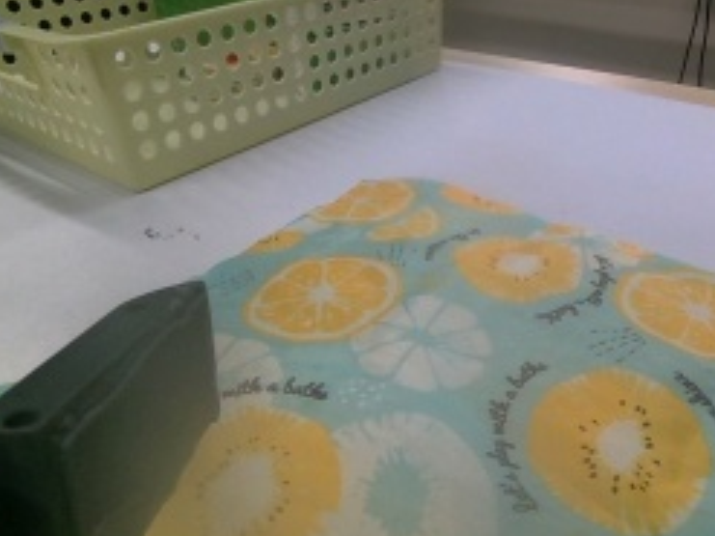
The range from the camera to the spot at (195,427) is 90 millimeters.
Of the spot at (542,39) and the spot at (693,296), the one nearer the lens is the spot at (693,296).
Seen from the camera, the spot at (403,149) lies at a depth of 367 millimeters.
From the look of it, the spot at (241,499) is 155 millimeters from the camera.
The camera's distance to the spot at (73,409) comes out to 66 millimeters.
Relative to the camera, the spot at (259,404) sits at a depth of 179 millimeters.
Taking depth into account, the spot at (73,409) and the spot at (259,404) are 115 millimeters apart.
